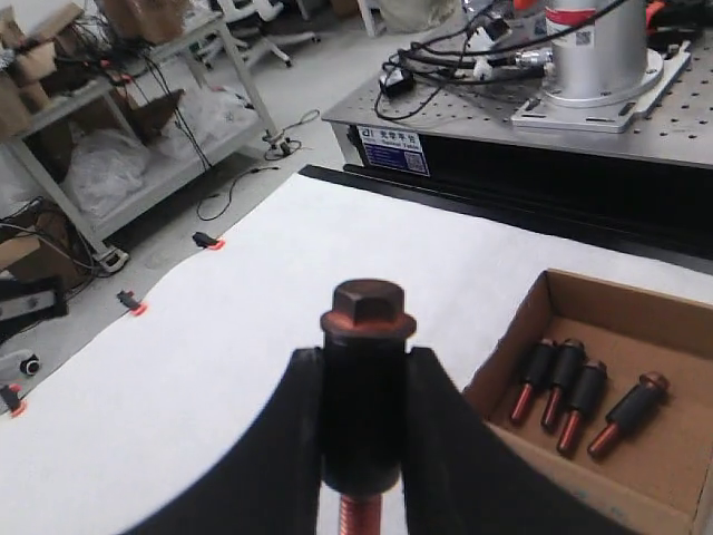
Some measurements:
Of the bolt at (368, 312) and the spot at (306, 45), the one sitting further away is the spot at (306, 45).
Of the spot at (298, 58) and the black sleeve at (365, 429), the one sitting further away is the spot at (298, 58).
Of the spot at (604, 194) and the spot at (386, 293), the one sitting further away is the spot at (604, 194).
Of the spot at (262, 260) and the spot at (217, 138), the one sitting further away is the spot at (217, 138).
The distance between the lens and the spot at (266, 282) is 26 inches.
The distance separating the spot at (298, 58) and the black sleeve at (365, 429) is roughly 168 inches.
